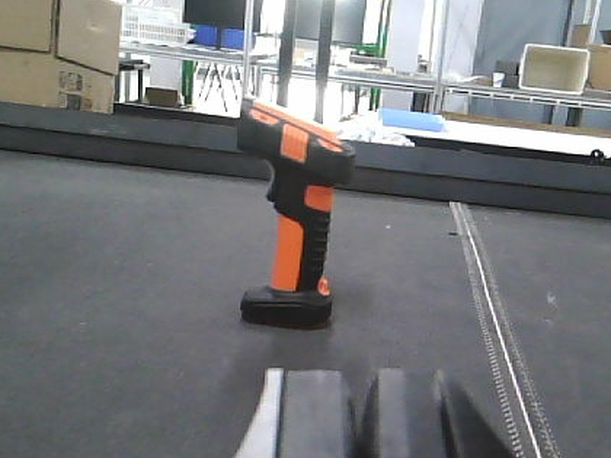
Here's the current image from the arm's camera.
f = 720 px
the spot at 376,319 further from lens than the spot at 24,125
no
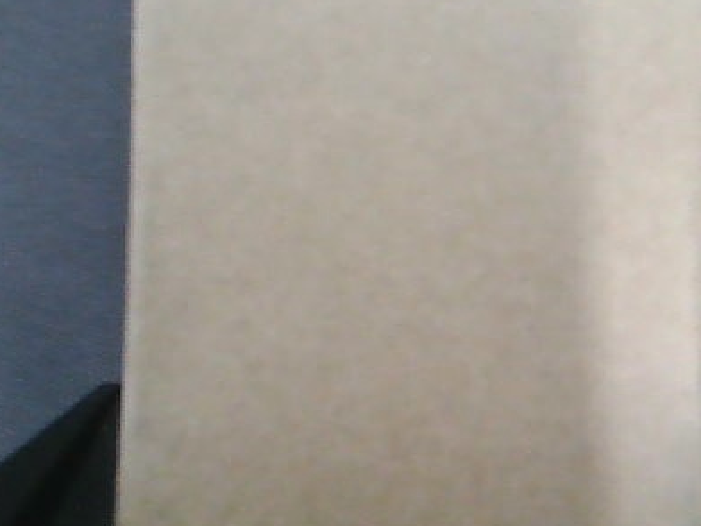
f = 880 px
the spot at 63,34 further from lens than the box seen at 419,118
yes
